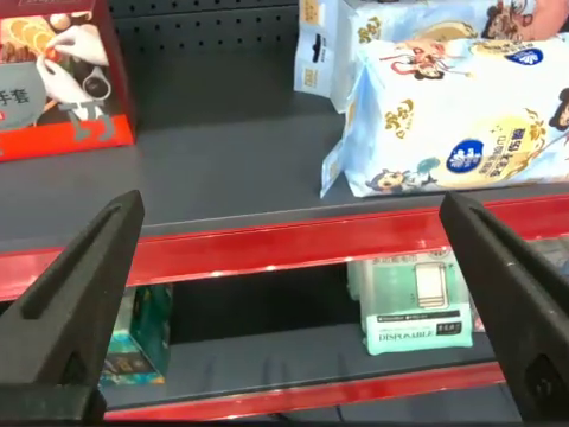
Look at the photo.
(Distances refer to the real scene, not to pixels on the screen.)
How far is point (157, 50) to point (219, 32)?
8.0 centimetres

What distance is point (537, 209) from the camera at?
32.6 centimetres

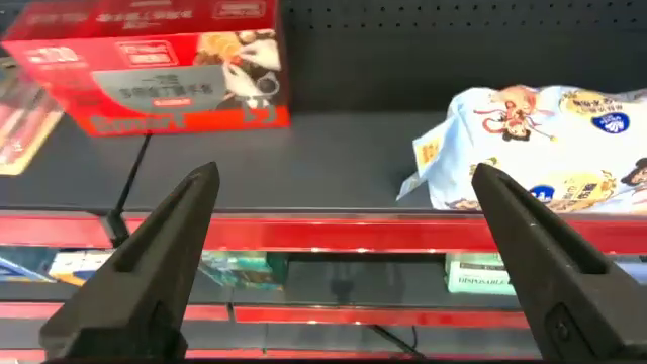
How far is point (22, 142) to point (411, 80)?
45.0 centimetres

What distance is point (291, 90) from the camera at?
40.8 centimetres

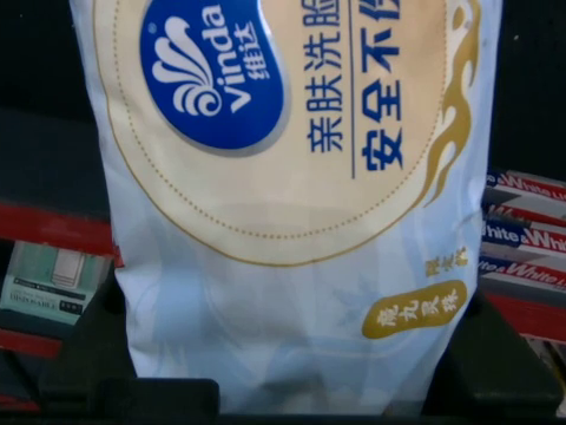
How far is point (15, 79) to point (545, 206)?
61.6 centimetres

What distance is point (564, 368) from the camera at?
81.0 centimetres

